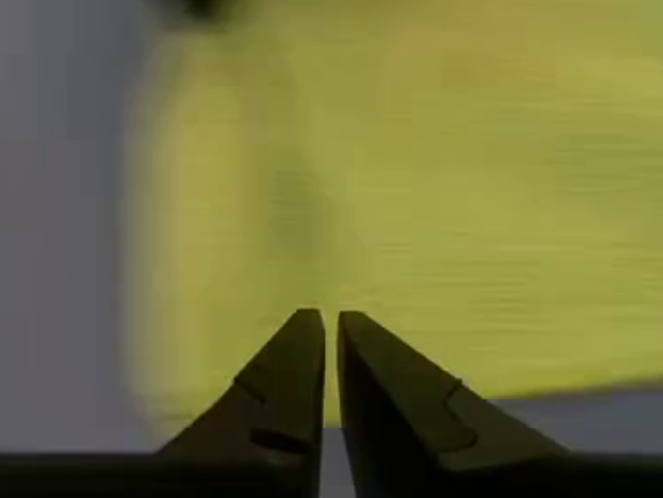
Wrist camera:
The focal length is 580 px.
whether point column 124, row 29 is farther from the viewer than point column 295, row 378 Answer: Yes.
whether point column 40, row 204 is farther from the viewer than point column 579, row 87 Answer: Yes.
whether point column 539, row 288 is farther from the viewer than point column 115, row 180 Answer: No.
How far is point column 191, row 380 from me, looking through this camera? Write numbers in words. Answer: One hundred eighty-four millimetres.
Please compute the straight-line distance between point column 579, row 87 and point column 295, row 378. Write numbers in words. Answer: One hundred thirty-three millimetres.
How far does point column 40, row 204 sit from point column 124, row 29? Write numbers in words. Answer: Eighty-one millimetres.
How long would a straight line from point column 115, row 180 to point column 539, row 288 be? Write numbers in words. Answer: One hundred fifty-three millimetres.
